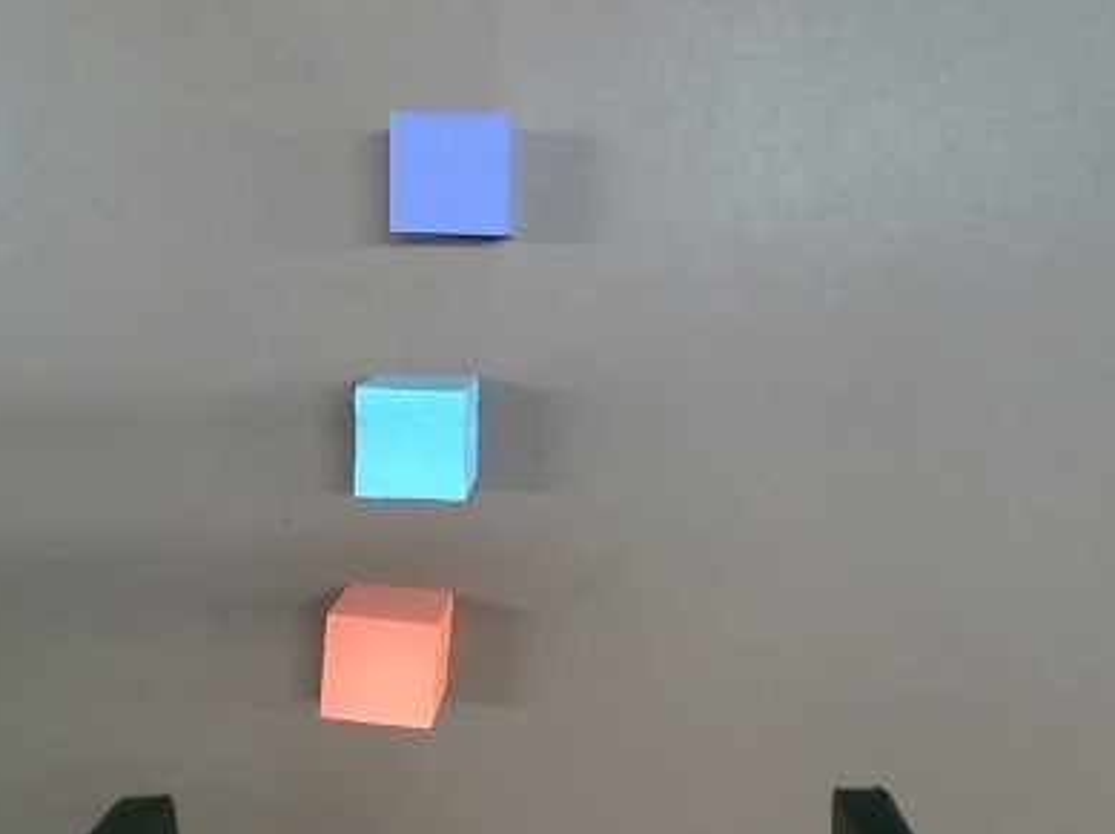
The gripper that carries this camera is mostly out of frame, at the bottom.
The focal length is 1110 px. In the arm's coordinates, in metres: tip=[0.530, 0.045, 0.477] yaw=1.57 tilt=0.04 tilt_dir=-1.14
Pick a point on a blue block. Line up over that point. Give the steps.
Blue block: pixel (417, 419)
Where the gripper would land: (586, 401)
Error right in the picture: about -0.086 m
Error up in the picture: about -0.001 m
Picture right, in the arm's axes = (cos(yaw), sin(yaw)) = (cos(1.57), sin(1.57)) = (0.001, 1.000)
Picture up, in the arm's axes = (-sin(yaw), cos(yaw)) = (-1.000, 0.001)
Move = error right * picture right + error up * picture up = -0.086 * (0.001, 1.000) + (-0.001) * (-1.000, 0.001) = (0.001, -0.086) m
Target = tip + move = (0.530, 0.045) + (0.001, -0.086) = (0.531, -0.041) m
Length of the move = sqrt(0.001^2 + (-0.086)^2) = 0.086 m
Lined up before the move (within 0.02 m)? 0.086 >= 0.02, so no
